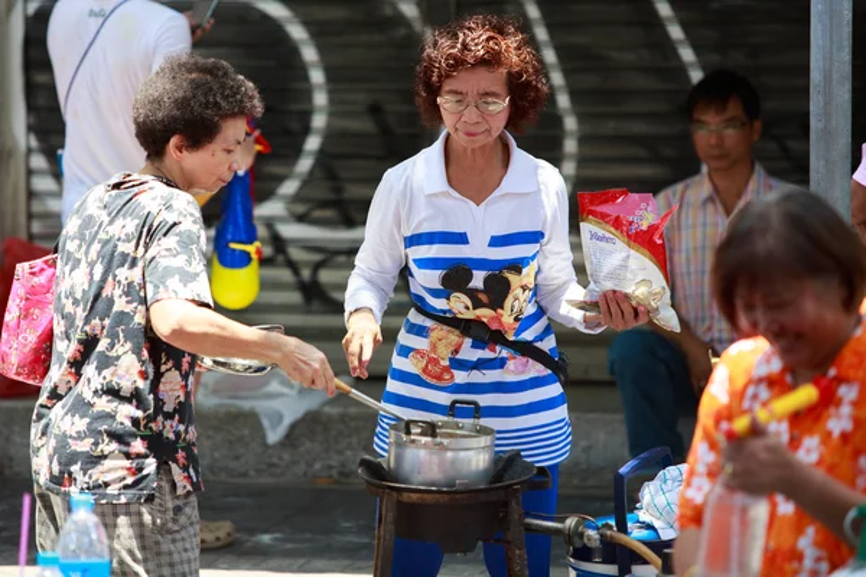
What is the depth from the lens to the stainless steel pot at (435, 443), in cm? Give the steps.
Edges: (388, 443), (495, 443)
True size across the line of sight ≈ 26.0 cm
Apparent size = 495 - 388 = 107 px
Focal length ≈ 2760 px
Distance = focal length · true size / apparent size = 2760 · 26.0 / 107 = 670.7 cm
